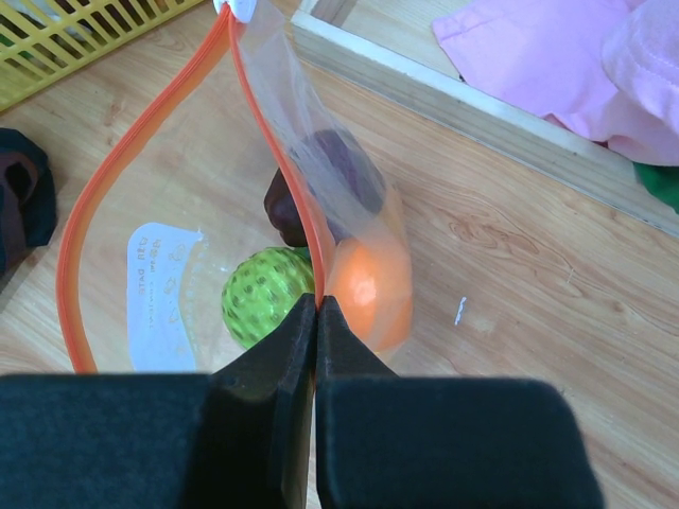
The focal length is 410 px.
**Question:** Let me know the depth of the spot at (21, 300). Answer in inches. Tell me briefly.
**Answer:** Roughly 15.7 inches from the viewpoint.

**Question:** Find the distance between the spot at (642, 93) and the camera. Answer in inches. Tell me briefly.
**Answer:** Roughly 7.2 inches from the viewpoint.

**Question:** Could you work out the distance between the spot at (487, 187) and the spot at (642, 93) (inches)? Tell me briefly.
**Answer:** It's about 8.0 inches.

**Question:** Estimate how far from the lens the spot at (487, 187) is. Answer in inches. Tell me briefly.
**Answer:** Roughly 15.2 inches.

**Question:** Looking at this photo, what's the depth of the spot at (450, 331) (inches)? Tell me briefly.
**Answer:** Around 14.4 inches.

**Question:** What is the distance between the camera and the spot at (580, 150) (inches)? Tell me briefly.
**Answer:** Maybe 13.0 inches.

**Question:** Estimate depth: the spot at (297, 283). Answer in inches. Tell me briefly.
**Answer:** Maybe 10.5 inches.

